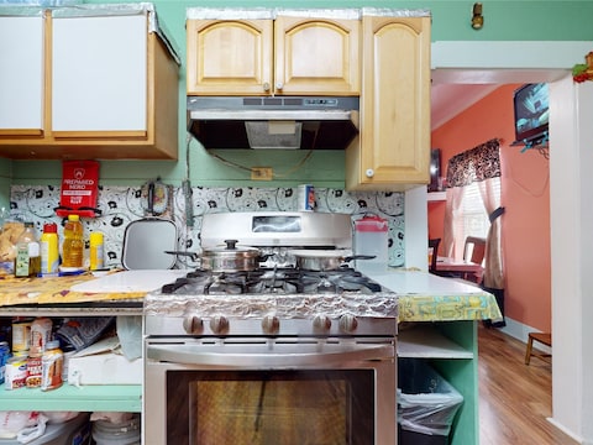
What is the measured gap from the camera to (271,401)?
3.57 ft

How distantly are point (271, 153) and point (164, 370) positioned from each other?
1.17 meters

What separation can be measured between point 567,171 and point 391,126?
44.4 inches

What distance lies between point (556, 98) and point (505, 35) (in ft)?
1.55

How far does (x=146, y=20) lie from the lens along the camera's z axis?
4.84 feet

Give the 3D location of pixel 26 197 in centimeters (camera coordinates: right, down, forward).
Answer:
(-140, -13, 178)

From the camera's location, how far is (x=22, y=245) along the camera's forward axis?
1470 mm

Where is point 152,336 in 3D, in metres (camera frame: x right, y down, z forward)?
(-0.44, 0.35, 1.06)

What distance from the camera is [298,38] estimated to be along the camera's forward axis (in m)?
1.51

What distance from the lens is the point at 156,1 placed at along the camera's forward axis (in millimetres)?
1816

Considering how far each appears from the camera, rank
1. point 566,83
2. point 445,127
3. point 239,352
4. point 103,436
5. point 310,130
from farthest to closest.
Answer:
point 445,127 → point 566,83 → point 310,130 → point 103,436 → point 239,352

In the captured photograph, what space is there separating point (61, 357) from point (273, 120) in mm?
1199

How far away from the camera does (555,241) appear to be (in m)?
2.02

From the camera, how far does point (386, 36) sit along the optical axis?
1519 millimetres

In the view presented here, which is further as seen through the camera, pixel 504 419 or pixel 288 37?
pixel 504 419

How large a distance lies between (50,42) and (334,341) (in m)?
1.67

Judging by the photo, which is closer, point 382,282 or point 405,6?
point 382,282

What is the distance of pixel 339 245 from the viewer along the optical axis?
173 cm

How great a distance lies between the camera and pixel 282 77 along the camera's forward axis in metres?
1.50

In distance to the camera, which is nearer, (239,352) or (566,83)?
(239,352)

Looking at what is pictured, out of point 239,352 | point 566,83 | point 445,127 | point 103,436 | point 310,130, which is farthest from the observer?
point 445,127

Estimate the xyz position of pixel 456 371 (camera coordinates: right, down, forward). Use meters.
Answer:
(0.61, 0.57, 1.36)

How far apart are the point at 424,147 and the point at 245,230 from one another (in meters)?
0.90
